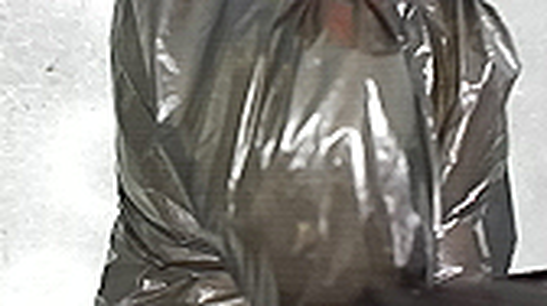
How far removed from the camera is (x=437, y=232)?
0.383 feet

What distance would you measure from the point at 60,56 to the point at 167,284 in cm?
58.0

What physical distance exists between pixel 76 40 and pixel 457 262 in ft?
2.199

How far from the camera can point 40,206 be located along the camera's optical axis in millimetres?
549

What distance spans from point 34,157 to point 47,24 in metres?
0.244

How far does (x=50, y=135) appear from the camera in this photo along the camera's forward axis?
546 millimetres

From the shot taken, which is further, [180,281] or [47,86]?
[47,86]

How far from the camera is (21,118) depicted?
528mm

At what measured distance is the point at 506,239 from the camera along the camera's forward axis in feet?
1.837

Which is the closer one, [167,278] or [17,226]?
[167,278]

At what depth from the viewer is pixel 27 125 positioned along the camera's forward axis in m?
0.532

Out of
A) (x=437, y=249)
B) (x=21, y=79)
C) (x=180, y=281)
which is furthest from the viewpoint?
(x=21, y=79)

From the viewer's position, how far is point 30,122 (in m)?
0.533

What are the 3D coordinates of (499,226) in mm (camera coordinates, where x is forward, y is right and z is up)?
(554, 425, -138)

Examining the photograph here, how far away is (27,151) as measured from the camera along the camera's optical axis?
53.4cm

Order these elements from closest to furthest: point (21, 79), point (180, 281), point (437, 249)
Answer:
point (437, 249) → point (180, 281) → point (21, 79)

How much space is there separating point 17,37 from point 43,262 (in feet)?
1.355

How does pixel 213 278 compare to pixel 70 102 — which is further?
pixel 70 102

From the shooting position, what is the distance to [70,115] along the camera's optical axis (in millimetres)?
556

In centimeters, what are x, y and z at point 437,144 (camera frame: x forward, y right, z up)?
(12.5, 6.9, 0.3)

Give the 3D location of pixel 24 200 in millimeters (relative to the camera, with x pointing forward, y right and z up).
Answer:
(538, -454, -86)

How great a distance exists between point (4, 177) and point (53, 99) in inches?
6.35

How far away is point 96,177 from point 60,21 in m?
0.297
